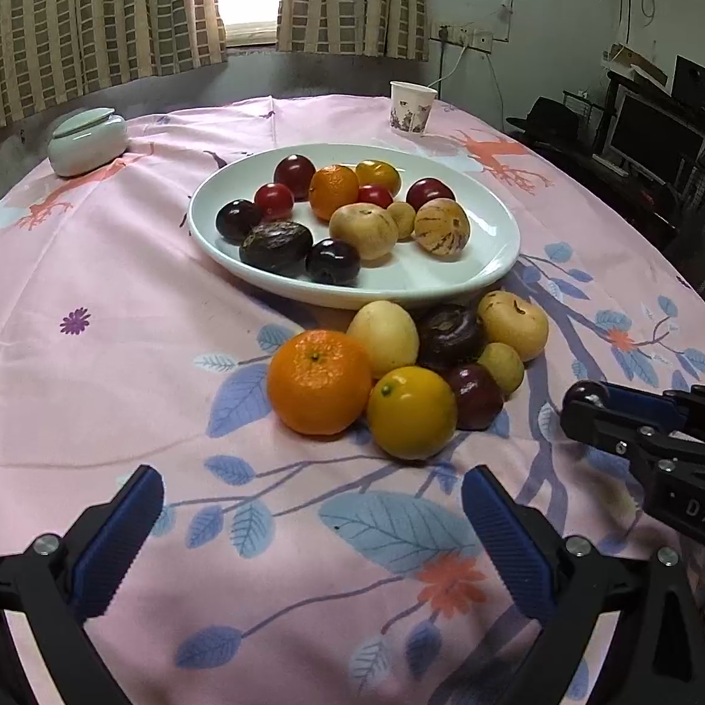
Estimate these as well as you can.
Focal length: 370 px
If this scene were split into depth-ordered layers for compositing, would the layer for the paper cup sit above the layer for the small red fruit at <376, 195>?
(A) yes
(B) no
(B) no
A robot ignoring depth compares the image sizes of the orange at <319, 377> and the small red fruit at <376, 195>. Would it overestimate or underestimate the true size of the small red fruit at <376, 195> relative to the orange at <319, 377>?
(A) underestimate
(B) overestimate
(A) underestimate
